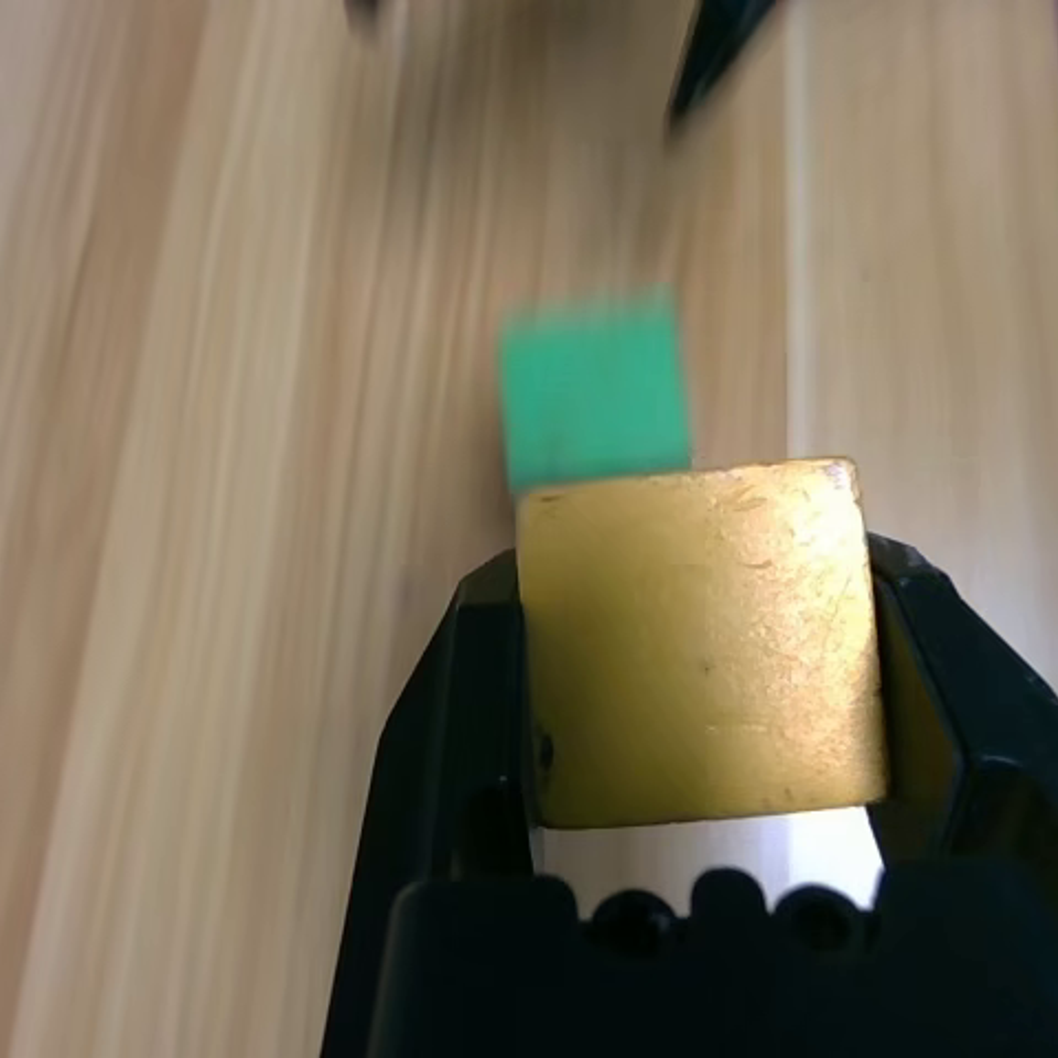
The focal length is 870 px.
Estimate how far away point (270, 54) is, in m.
0.32
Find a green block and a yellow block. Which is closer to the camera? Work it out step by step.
Green block: pixel (598, 397), depth ≈ 19.3 cm
Yellow block: pixel (708, 640), depth ≈ 9.9 cm
Compare the depths: 9.9 < 19.3
Answer: yellow block
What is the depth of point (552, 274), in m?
0.29
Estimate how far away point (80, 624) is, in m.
0.28
